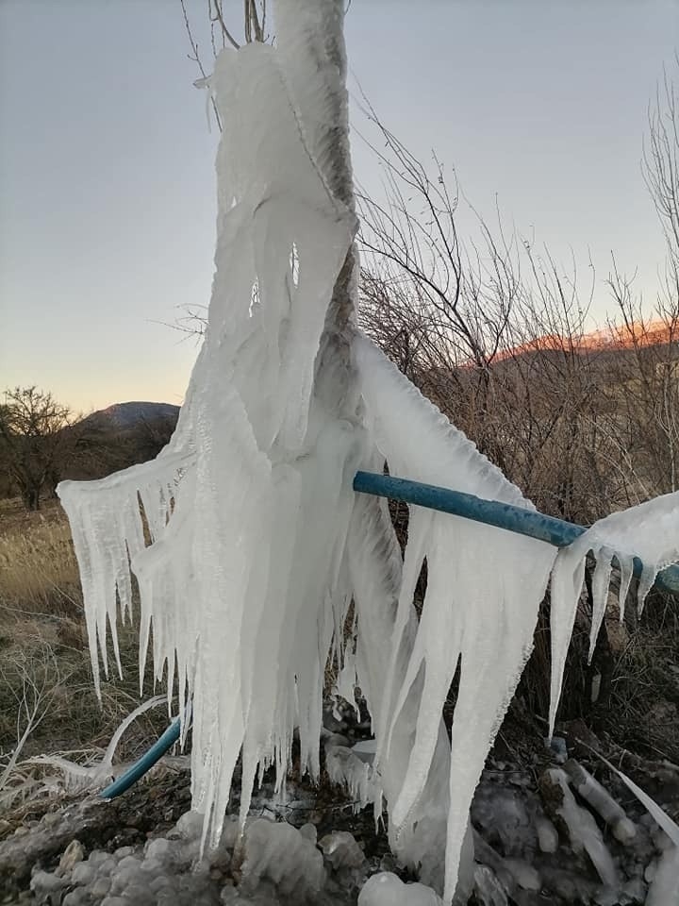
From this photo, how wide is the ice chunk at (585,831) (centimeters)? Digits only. 8.5
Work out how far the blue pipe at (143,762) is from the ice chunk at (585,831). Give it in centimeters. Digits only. 136.5
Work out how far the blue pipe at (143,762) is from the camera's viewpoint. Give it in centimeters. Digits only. 211.0
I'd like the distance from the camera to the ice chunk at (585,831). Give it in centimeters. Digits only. 185.4
